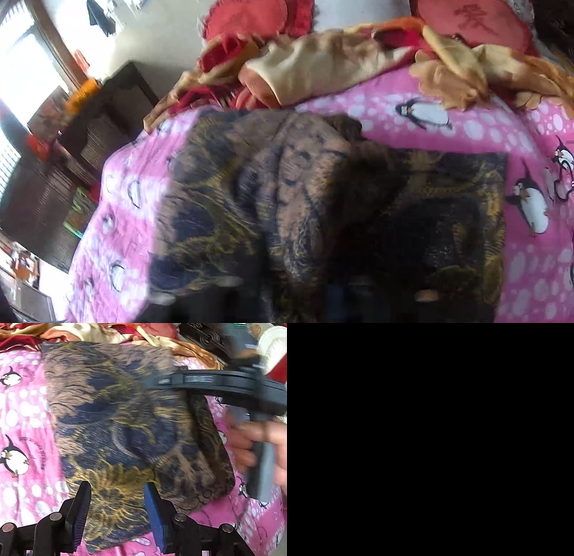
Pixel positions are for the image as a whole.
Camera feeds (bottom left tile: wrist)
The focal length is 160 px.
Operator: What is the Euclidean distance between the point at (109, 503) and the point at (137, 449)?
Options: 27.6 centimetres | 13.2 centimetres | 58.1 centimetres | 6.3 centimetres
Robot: 6.3 centimetres
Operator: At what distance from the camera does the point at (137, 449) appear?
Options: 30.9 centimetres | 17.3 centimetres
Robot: 17.3 centimetres
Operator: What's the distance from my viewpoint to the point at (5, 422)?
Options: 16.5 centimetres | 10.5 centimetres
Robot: 16.5 centimetres
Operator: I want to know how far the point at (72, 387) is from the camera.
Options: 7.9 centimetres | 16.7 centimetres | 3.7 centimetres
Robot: 16.7 centimetres
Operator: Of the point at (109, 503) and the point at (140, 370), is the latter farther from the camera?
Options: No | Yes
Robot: Yes
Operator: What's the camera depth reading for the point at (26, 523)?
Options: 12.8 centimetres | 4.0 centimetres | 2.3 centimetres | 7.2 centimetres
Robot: 12.8 centimetres
